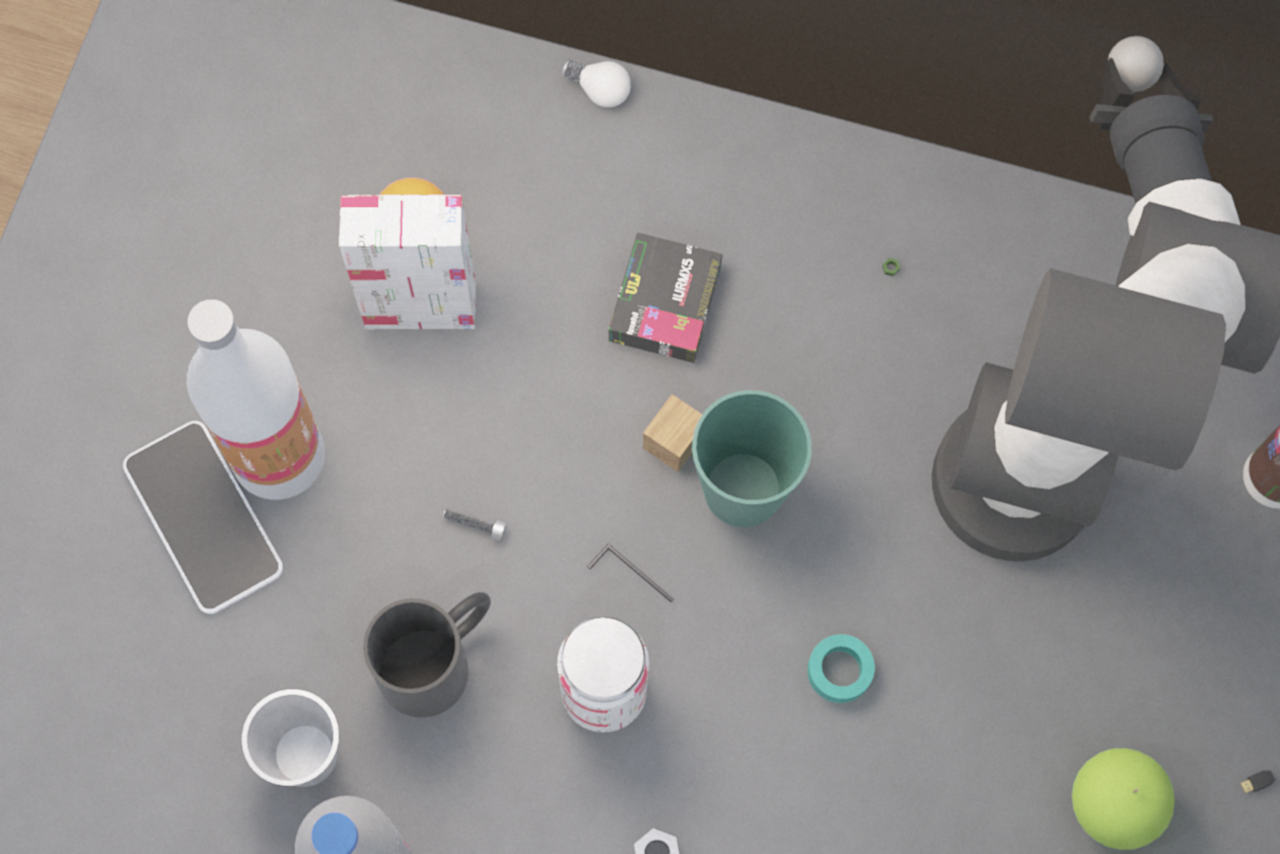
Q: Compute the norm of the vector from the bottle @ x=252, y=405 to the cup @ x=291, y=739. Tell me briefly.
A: Close to 0.29 m.
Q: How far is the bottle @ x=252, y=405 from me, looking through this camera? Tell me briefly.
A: Approximately 1.50 m.
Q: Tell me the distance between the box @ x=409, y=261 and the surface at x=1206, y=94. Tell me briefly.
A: Roughly 0.73 m in a straight line.
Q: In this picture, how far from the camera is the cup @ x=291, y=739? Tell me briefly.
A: Maybe 1.62 m.
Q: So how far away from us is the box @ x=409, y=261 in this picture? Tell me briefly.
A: Looks like 1.60 m.
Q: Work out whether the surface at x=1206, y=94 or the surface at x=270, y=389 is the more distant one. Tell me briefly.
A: The surface at x=1206, y=94 lies farther out.
